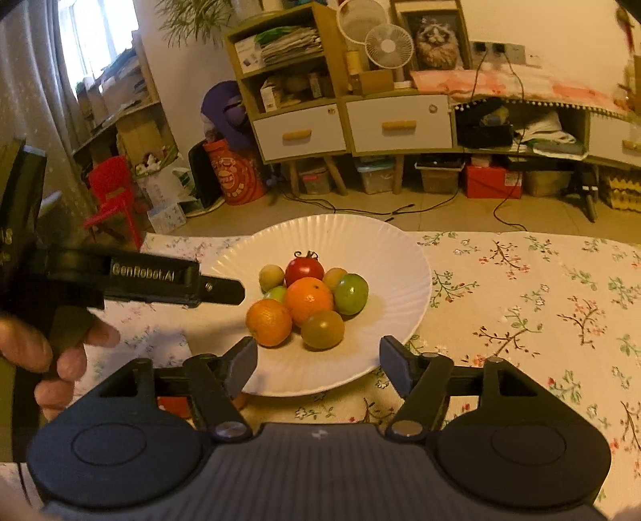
Depth estimate for the point at (347, 399), please.
=> Around 7.6 inches
Could you estimate how far the point at (326, 421) is from the camera?
=> Around 7.2 inches
Which has the larger distance to the camera, the point at (87, 155) or the point at (498, 350)?
=> The point at (87, 155)
Work out which of the point at (112, 84) and the point at (396, 317) is closer to the camera.
=> The point at (396, 317)
For this image, determine the depth of the point at (347, 95).
=> Around 36.8 inches
